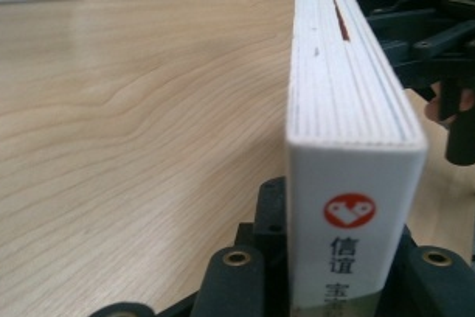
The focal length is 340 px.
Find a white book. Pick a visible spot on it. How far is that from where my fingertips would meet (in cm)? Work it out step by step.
Where the fingertips would meet: pixel (310, 208), depth ≈ 11.4 cm
White book: pixel (354, 137), depth ≈ 4.7 cm
Forward = object depth - fingertip depth = 4.7 - 11.4 = -6.7 cm
Right of the fingertips ≈ 0.1 cm
Down from the fingertips ≈ -1.4 cm
Total distance = √(forward² + right² + down²) = √((-6.7)² + 0.1² + (-1.4)²) = 6.8 cm
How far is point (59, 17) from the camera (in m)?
0.218
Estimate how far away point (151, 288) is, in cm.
14.2
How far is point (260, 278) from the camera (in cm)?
6.8
